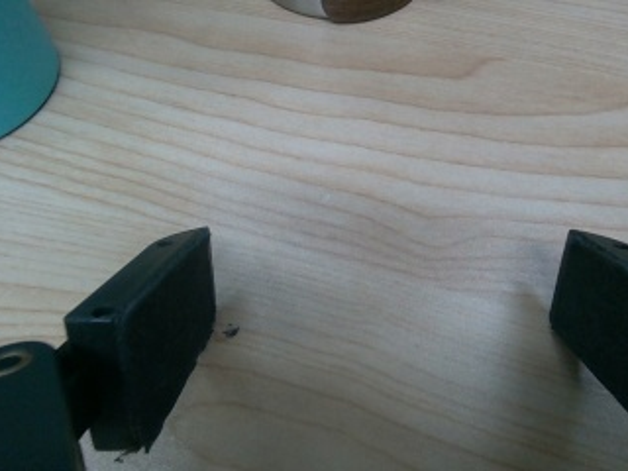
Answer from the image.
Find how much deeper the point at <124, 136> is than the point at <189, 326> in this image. Roughly 5.3 centimetres.
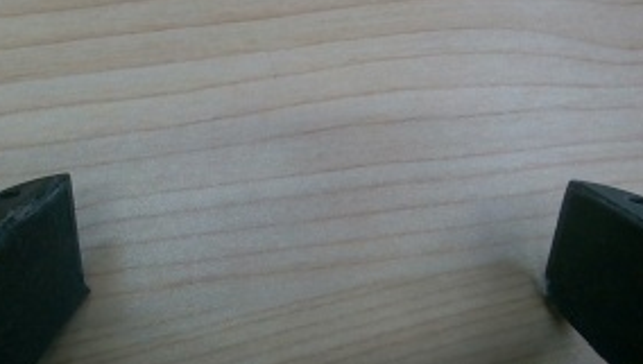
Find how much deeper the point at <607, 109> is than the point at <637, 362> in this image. Roughly 4.9 centimetres.
